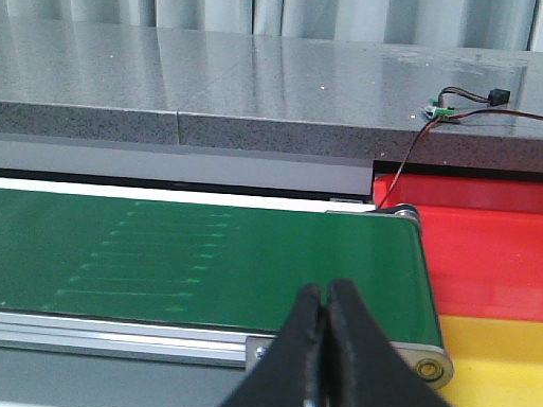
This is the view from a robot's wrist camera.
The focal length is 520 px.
With columns numbered from the left edge, is the column shift that would bring the yellow tray located at <539, 384> to the centre positive or negative?
Answer: negative
For a grab at the centre of this view, which way would the grab be too far relative to the green conveyor belt located at <64, 253>, right or left?
Answer: right
